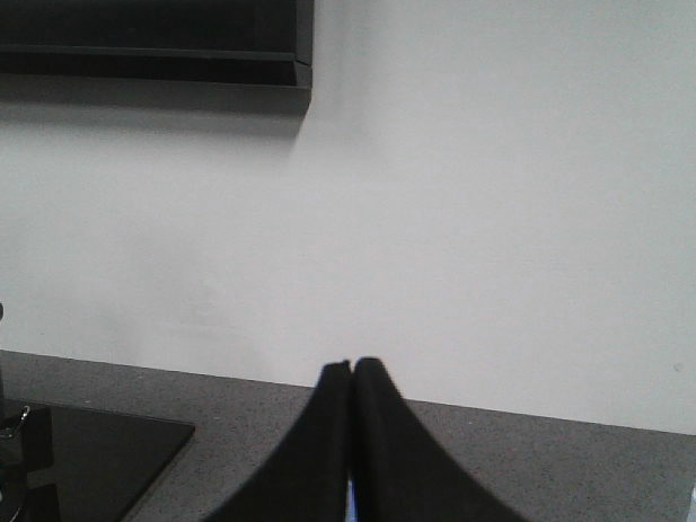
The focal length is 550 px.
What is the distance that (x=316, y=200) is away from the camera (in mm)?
553

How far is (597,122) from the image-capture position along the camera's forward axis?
481mm

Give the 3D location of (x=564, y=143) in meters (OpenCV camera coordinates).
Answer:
(0.193, -0.105, 0.491)

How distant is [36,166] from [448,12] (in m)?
0.458

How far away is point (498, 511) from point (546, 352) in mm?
509

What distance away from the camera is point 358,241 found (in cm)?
55.3

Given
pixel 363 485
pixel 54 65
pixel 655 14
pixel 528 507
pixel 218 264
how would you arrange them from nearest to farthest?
pixel 363 485, pixel 528 507, pixel 655 14, pixel 54 65, pixel 218 264

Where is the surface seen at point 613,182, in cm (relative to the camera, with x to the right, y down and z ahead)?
(23.6, -7.0, 49.0)

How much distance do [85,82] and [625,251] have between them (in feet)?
1.828

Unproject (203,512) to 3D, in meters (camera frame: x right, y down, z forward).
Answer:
(-0.105, 0.183, 0.411)

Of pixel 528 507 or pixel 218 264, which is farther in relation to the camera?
pixel 218 264

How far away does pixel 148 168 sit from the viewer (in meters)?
0.582

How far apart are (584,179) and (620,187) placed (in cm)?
3.1

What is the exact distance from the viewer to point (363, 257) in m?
0.556

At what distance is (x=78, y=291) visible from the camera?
0.633 m

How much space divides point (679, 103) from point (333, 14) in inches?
12.24

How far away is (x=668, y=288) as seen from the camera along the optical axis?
50.1 cm

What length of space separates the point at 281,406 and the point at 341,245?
17.1 centimetres

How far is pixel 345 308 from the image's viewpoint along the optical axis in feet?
1.877

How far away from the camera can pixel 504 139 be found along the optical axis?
0.501 metres

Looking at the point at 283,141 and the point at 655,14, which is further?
the point at 283,141

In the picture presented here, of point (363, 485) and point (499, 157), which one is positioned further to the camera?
point (499, 157)

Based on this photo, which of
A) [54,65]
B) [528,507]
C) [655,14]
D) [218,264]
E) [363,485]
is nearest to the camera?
[363,485]
